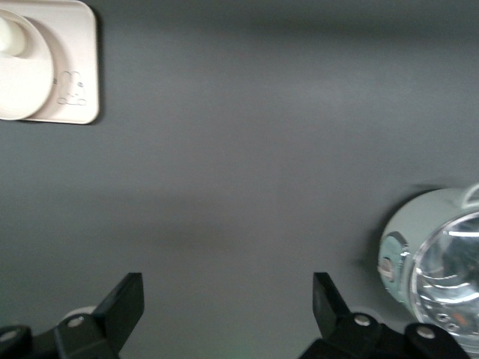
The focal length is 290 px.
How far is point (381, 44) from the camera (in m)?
0.505
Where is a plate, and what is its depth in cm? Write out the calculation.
Pixel: (26, 78)
Endpoints: (26, 19), (26, 117)
Size in pixels = 117 - 19 = 98 px
Actual size ≈ 17.7 cm
Distance from the camera = focal length × actual size / size in pixels = 290 × 17.7 / 98 = 52.4 cm
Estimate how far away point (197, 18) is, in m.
0.519
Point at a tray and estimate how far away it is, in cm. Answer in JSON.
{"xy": [78, 67], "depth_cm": 55.0}
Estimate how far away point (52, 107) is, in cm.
56.9
